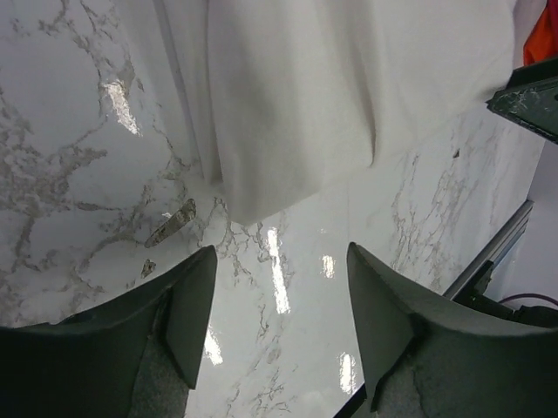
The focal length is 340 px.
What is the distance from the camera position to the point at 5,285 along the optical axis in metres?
0.109

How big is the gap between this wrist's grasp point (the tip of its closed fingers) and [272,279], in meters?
0.056

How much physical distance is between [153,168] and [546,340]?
123mm

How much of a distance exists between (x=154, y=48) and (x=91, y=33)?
19 millimetres

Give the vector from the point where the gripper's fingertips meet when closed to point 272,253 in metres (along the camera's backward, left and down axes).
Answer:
(-0.044, 0.005, 0.006)

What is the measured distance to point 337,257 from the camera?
242 millimetres

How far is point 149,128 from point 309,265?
5.36 inches

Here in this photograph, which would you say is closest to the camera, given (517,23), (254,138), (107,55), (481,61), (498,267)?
(107,55)

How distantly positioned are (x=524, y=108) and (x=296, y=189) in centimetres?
17.9

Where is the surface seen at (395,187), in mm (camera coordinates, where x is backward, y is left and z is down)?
(-263, -86, -18)

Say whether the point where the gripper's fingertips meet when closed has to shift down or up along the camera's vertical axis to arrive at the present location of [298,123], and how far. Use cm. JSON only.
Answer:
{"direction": "up", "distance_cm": 5.1}

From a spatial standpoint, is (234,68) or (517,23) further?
(517,23)

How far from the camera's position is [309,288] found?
23.3cm

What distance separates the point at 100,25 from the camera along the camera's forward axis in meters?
0.101

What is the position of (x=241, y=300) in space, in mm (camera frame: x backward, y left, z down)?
(-189, 23, 50)

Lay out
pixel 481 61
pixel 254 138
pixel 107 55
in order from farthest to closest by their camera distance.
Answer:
pixel 481 61 > pixel 254 138 > pixel 107 55

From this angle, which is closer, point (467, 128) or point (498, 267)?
point (467, 128)

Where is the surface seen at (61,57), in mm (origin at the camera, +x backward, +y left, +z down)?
(-98, 64, -45)

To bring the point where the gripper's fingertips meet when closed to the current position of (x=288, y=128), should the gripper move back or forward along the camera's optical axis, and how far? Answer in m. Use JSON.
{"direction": "back", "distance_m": 0.023}

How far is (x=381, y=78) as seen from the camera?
138 mm

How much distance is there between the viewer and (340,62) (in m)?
0.129

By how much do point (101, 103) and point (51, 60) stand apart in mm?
17

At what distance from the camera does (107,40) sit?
10.4 centimetres

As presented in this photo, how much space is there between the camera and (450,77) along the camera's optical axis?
184 millimetres

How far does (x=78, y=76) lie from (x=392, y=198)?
0.731ft

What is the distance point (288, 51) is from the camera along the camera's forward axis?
0.373ft

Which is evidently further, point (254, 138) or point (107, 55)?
point (254, 138)
